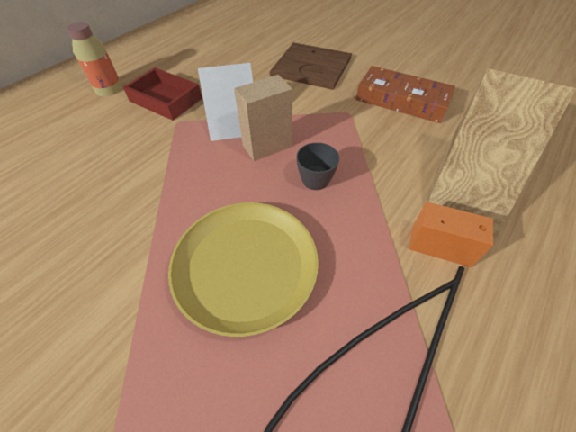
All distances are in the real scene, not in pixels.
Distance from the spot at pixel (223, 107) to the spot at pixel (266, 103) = 10.7 centimeters
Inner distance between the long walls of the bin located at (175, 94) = 5.9 centimeters
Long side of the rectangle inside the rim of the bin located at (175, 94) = 8.9 centimeters
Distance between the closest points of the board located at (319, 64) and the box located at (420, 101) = 4.4 centimeters
